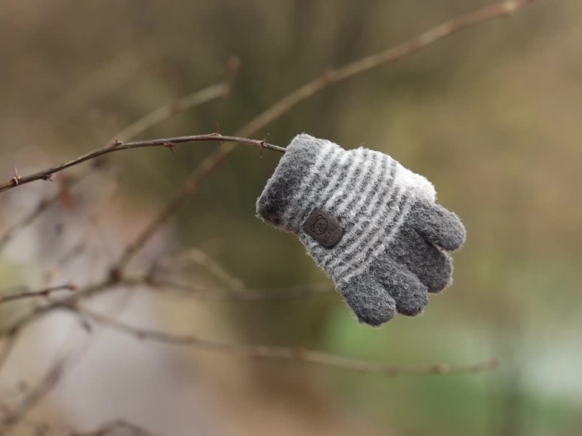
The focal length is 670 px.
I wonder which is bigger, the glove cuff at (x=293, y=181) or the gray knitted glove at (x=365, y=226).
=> gray knitted glove
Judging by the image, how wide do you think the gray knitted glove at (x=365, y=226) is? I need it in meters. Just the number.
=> 0.082
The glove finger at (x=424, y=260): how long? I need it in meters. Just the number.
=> 0.047
